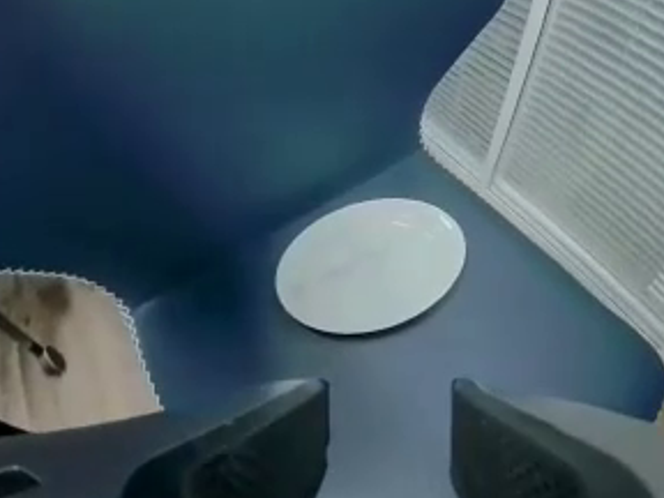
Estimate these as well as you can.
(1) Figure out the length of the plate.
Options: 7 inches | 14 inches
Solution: 7 inches
